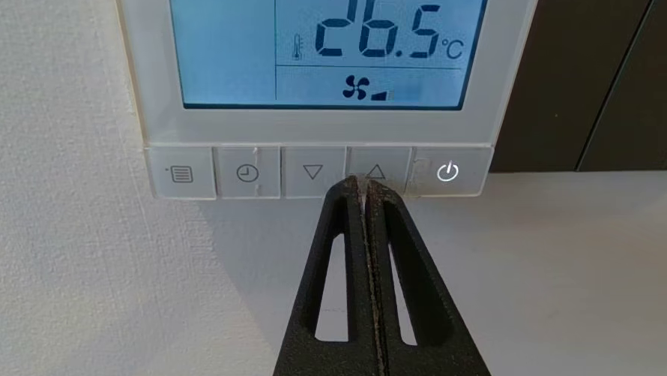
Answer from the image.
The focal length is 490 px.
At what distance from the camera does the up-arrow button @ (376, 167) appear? Roughly 0.121 m
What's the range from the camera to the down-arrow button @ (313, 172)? Roughly 0.120 m
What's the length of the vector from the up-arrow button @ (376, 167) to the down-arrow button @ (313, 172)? Roughly 0.016 m
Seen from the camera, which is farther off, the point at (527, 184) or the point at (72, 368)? The point at (72, 368)
